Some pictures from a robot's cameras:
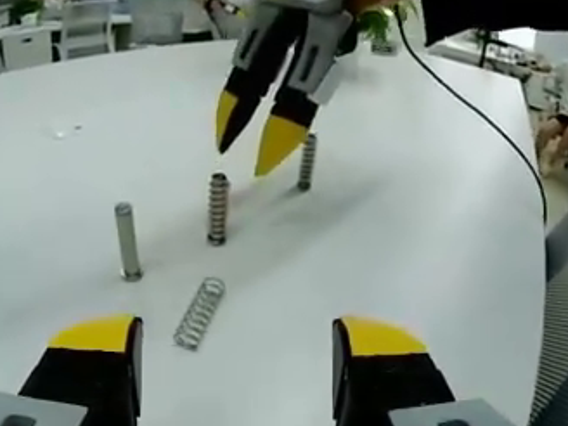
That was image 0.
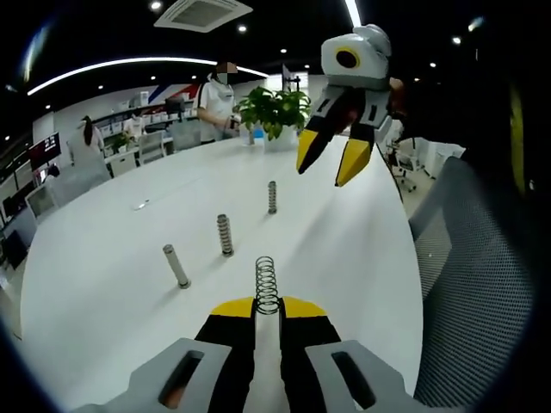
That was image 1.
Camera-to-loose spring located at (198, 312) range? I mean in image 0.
22.4cm
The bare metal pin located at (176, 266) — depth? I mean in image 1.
17.3cm
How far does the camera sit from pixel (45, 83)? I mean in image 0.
66.3cm
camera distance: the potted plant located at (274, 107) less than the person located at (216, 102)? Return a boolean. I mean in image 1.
True
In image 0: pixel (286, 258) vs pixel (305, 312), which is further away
Pixel (286, 258)
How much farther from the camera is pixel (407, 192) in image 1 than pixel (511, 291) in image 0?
224.9cm
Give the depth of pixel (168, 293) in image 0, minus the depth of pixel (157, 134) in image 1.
-213.2cm
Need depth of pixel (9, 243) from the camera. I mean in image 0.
24.1cm
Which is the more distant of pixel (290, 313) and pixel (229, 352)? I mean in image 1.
Pixel (290, 313)
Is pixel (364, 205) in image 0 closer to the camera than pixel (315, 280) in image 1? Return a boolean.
False
